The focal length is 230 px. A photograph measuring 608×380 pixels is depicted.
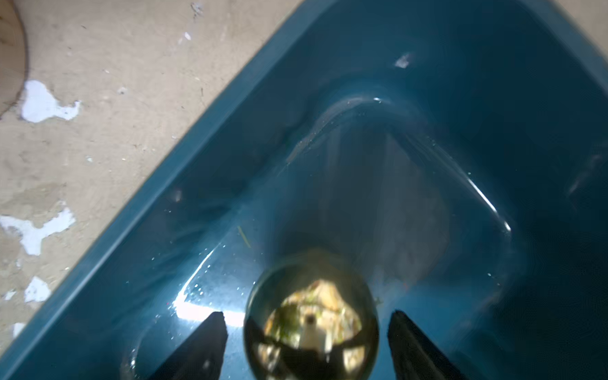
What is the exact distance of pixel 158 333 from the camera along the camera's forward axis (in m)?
0.13

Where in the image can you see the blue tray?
(441, 61)

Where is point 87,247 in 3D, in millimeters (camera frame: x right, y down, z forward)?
(-122, 30, 130)

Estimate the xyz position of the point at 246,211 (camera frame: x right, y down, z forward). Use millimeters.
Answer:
(-31, 11, 126)

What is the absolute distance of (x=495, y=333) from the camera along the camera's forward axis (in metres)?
0.12

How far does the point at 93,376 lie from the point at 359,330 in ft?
0.42

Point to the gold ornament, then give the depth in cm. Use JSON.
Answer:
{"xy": [312, 327], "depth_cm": 8.3}

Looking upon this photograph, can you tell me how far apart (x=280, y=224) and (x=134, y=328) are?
0.09 m

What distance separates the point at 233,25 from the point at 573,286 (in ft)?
0.66

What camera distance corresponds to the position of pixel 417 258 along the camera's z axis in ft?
0.42

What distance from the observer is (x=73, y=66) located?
0.12 m

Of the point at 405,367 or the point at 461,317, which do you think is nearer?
the point at 405,367

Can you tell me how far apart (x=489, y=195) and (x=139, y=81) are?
0.20 m

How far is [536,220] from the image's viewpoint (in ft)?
0.38

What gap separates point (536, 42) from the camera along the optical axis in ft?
0.24

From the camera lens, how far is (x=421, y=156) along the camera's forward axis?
12.5cm

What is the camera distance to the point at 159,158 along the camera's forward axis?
0.13m

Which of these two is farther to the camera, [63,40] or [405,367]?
[63,40]

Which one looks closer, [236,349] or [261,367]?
[261,367]
